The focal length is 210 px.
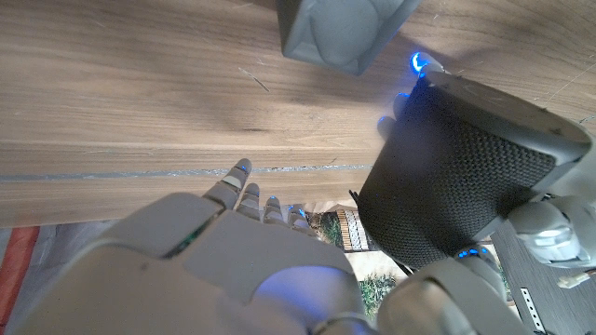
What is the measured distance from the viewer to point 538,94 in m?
0.288

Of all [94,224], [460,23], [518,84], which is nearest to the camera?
[460,23]

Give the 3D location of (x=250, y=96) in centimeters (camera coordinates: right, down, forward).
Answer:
(-5.0, -7.2, 20.7)

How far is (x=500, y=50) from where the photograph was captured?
8.03 inches

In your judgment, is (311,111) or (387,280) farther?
(387,280)

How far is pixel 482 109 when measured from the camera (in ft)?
0.302

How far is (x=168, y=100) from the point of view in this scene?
0.636ft

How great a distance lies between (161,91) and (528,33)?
337 mm

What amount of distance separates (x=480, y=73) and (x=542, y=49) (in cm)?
5.2

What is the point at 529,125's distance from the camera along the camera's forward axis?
0.285 feet

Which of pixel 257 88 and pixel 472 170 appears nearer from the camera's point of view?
pixel 472 170

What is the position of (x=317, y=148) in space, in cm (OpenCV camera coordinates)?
(2.4, -3.8, 32.6)

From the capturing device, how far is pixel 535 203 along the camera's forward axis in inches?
3.75

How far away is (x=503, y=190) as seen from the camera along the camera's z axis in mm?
97

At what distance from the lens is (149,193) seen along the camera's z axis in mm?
374

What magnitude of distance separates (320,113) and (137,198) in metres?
0.373

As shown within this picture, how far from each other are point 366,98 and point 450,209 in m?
0.157

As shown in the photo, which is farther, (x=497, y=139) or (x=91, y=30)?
(x=91, y=30)

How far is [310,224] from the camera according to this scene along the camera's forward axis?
61.7 centimetres

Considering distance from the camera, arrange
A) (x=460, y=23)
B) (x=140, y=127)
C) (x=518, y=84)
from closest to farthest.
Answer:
(x=460, y=23) < (x=140, y=127) < (x=518, y=84)

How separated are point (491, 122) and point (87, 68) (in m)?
0.256

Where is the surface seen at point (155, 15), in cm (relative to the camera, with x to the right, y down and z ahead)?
(-9.2, -9.4, 13.2)
